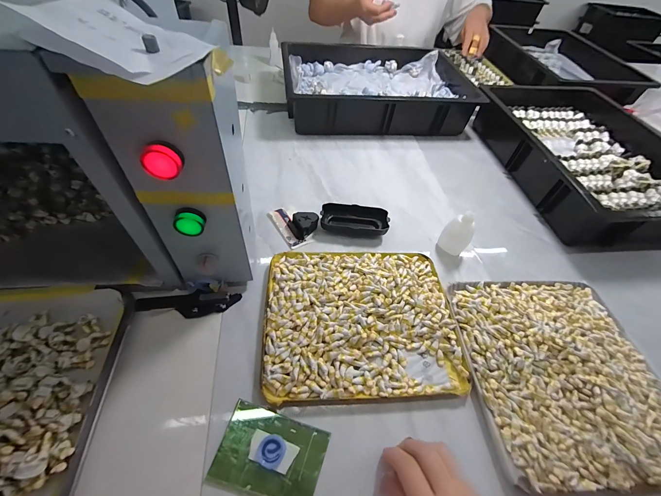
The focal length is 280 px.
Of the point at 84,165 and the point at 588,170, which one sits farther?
the point at 588,170

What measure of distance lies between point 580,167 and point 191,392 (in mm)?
775

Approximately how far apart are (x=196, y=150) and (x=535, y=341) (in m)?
0.431

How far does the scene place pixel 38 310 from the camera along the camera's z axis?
33.6 centimetres

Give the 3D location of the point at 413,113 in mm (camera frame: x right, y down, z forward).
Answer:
(181, -293, 619)

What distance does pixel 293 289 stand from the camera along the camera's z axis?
1.259 feet

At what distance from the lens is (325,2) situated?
837 millimetres

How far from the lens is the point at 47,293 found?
0.348 meters

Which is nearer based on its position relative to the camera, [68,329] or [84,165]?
[84,165]

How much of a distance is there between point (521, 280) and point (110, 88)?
0.518 metres

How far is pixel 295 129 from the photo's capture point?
0.628 m

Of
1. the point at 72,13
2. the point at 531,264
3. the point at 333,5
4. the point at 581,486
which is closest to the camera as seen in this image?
the point at 72,13

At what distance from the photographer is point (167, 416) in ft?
1.075

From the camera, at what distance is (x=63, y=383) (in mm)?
295

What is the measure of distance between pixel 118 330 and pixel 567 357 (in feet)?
1.745

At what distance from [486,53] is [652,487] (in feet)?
3.590

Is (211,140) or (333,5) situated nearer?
(211,140)

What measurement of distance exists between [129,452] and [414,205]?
20.59 inches

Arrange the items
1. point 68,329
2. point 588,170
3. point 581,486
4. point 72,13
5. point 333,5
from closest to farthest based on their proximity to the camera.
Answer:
point 72,13 < point 581,486 < point 68,329 < point 588,170 < point 333,5

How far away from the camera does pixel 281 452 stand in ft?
0.919

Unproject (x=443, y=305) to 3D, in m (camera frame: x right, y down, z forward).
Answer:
(0.153, 0.078, 0.385)

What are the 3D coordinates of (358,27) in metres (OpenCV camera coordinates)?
(0.093, -0.721, 0.928)

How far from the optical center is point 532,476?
0.283m
